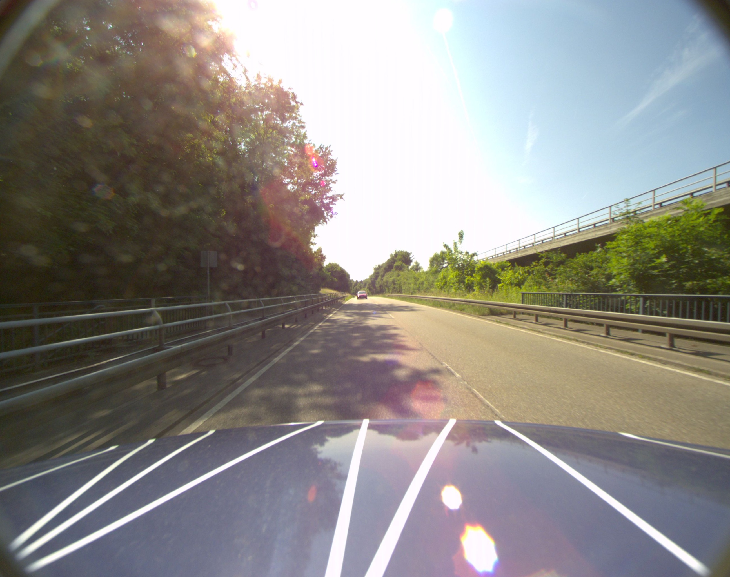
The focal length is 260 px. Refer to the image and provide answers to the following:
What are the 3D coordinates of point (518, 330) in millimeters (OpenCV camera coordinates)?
(5114, 1318, 8653)

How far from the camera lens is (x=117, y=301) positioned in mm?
10960

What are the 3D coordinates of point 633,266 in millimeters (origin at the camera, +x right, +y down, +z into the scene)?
(7806, -738, 7488)

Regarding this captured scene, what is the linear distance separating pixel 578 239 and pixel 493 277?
5903 mm

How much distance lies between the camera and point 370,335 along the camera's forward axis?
9.09 m

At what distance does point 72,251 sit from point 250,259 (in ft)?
31.0

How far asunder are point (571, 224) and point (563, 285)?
11.3 m

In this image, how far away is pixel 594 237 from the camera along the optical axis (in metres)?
17.4

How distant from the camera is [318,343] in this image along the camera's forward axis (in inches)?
316

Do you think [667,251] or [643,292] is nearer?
[667,251]

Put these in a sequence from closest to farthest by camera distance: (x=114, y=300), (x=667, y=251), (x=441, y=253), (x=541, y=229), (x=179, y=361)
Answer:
(x=179, y=361) → (x=667, y=251) → (x=114, y=300) → (x=541, y=229) → (x=441, y=253)

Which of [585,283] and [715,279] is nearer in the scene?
[715,279]

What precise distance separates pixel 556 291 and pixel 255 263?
54.2ft

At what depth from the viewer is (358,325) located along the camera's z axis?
38.3 feet

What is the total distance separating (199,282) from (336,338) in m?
11.3

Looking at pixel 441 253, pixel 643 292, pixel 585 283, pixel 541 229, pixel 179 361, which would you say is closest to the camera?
pixel 179 361

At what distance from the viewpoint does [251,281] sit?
17623 millimetres

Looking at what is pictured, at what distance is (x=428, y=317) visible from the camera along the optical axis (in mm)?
13166

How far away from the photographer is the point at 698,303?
6.55 m

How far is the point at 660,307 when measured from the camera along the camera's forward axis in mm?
7121

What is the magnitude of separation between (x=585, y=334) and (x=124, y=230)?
14334 millimetres

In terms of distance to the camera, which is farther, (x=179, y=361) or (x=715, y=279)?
(x=715, y=279)

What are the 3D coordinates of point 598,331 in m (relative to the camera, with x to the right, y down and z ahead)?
(6.72, 1.17, 7.42)
